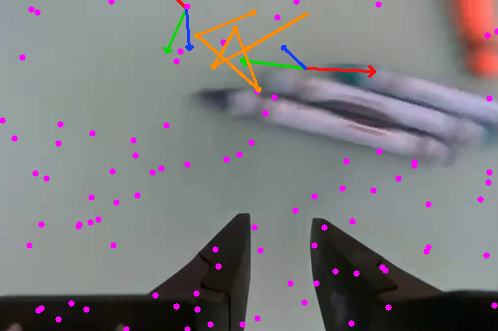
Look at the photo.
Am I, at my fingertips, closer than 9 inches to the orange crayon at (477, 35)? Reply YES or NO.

YES

